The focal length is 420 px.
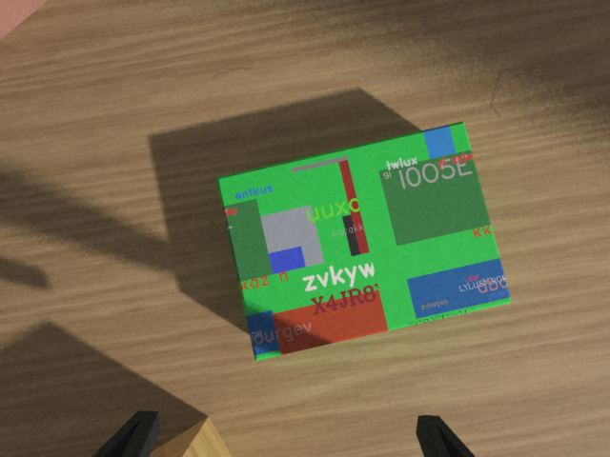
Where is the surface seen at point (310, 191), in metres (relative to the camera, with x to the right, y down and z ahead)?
(0.001, -0.010, 0.118)

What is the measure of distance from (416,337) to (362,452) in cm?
4.1

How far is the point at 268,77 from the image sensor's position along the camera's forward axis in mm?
144

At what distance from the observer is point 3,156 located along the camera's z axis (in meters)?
0.144

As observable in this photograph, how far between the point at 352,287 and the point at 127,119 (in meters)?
0.095

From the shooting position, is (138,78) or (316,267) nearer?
(316,267)

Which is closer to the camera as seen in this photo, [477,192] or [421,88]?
[477,192]

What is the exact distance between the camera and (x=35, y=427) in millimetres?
137

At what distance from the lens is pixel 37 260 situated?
0.462 feet

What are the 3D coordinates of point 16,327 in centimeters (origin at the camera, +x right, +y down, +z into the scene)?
(-9.5, 3.3, 13.9)

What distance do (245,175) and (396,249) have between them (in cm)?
4.7

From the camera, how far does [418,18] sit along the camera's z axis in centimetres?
14.5

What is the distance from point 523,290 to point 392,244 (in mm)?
54

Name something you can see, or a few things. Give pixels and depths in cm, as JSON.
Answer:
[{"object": "box", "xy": [361, 241], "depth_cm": 11.6}]

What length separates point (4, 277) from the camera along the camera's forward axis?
14.1 centimetres

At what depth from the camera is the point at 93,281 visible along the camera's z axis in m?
0.140

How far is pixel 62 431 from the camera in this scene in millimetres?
137
